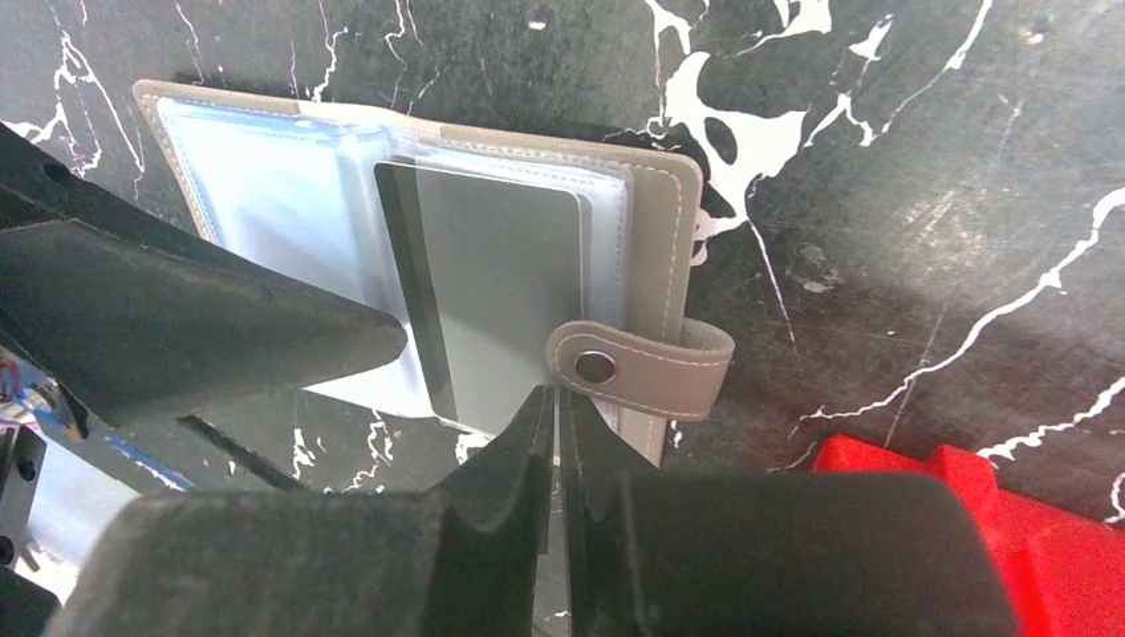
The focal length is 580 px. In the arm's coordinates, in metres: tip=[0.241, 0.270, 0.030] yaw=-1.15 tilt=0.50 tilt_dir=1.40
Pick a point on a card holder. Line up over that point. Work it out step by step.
Card holder: pixel (506, 235)
Where the gripper would land: (579, 362)
Offset right in the picture: about -0.016 m
Offset up in the picture: about 0.039 m
Picture right, in the arm's axes = (cos(yaw), sin(yaw)) = (cos(-1.15), sin(-1.15)) = (0.408, -0.913)
Picture up, in the arm's axes = (-sin(yaw), cos(yaw)) = (0.913, 0.408)
Move = offset right * picture right + offset up * picture up = -0.016 * (0.408, -0.913) + 0.039 * (0.913, 0.408) = (0.029, 0.031) m
New position = tip + move = (0.241, 0.270) + (0.029, 0.031) = (0.270, 0.301) m
Distance to move = sqrt(0.029^2 + 0.031^2) = 0.042 m
Lined up before moving (within 0.02 m)? 0.042 >= 0.02, so no
